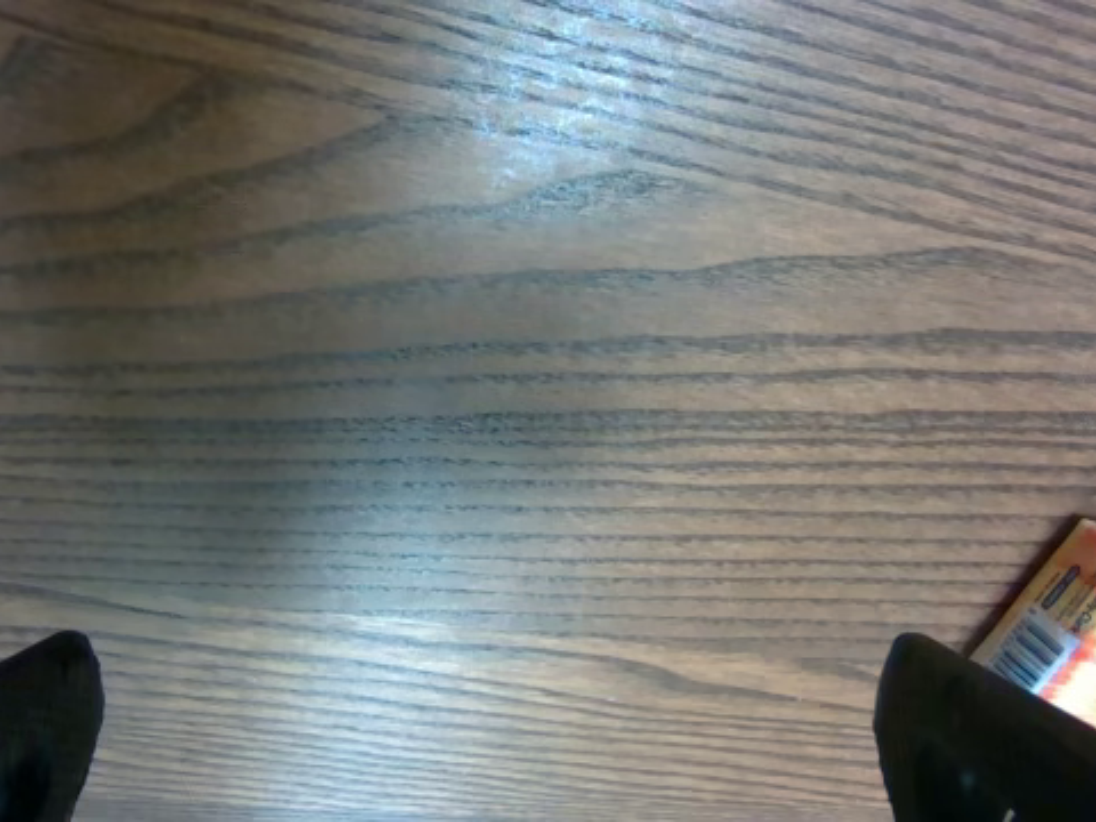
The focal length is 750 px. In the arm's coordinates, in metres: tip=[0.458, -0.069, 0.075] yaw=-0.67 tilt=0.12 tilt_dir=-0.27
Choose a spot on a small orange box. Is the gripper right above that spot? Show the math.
Small orange box: pixel (1094, 640)
Where the gripper would land: (431, 422)
Gap right in the picture ≈ 0.172 m
Gap up in the picture ≈ -0.060 m
Picture right, in the arm's axes = (cos(yaw), sin(yaw)) = (cos(-0.67), sin(-0.67)) = (0.784, -0.621)
Picture up, in the arm's axes = (-sin(yaw), cos(yaw)) = (0.621, 0.784)
Move = gap right × picture right + gap up × picture up = 0.172 × (0.784, -0.621) + (-0.060) × (0.621, 0.784) = (0.098, -0.154) m
Target = tip + move = (0.458, -0.069) + (0.098, -0.154) = (0.556, -0.223) m
Distance to move = √(0.098² + (-0.154)²) = 0.183 m
Lined up (within 0.02 m)? 0.183 ≥ 0.02, so no
